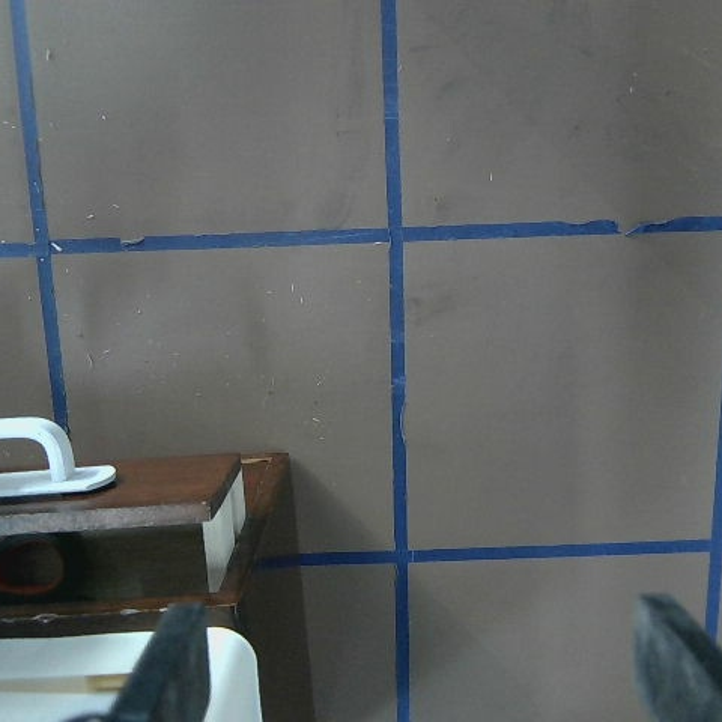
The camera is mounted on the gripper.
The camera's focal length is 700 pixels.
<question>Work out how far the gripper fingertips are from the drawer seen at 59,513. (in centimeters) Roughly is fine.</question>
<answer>25 cm</answer>
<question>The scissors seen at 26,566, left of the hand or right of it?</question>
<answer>Left</answer>
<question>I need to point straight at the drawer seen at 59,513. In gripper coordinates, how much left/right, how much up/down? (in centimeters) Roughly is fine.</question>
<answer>Left by 17 cm; down by 4 cm</answer>
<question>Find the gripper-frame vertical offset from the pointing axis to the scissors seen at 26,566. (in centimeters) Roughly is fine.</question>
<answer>Down by 7 cm</answer>
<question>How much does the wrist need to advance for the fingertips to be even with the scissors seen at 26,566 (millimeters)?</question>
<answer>204 mm</answer>
